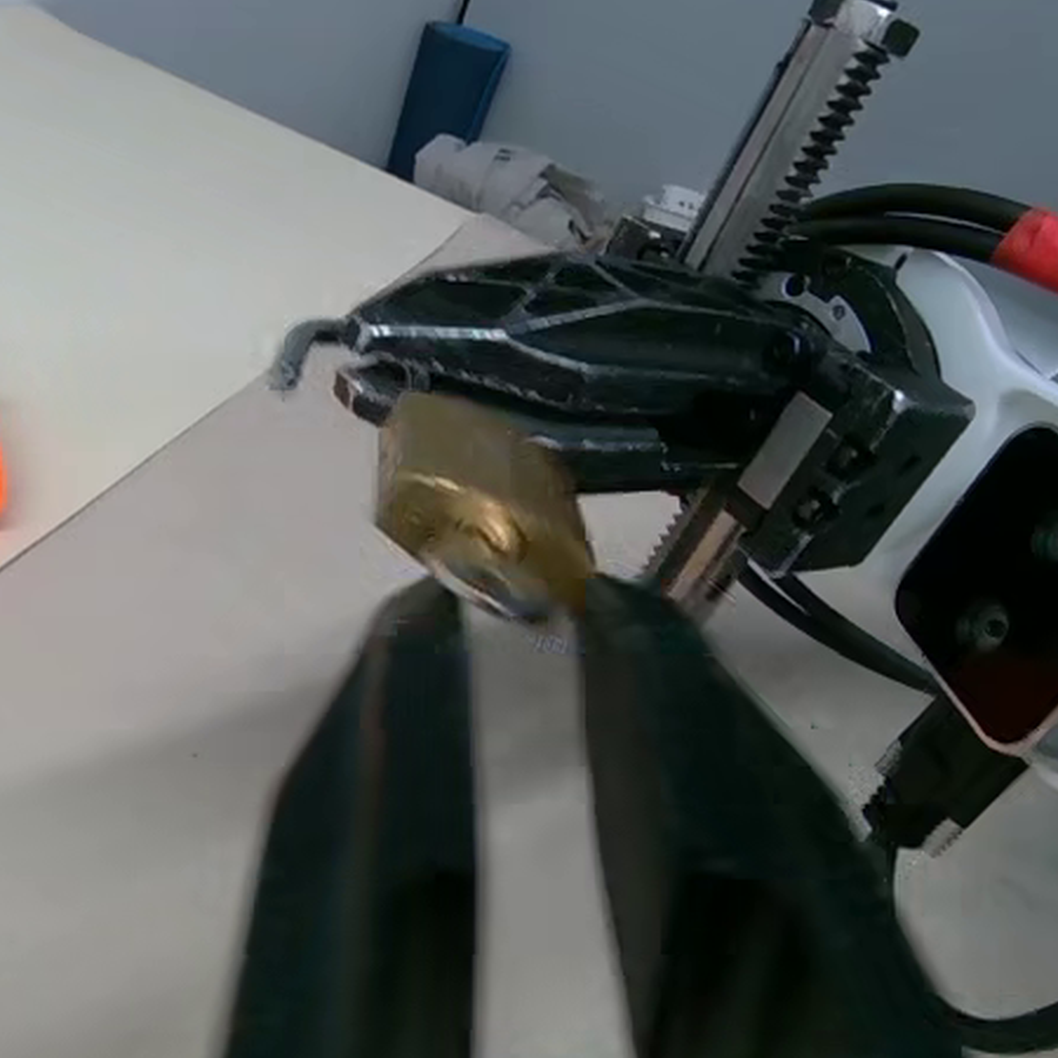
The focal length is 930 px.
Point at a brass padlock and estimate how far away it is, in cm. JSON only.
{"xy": [478, 511], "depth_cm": 8.9}
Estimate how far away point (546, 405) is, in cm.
12.0
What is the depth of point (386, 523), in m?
0.09
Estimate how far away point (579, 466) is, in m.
0.13
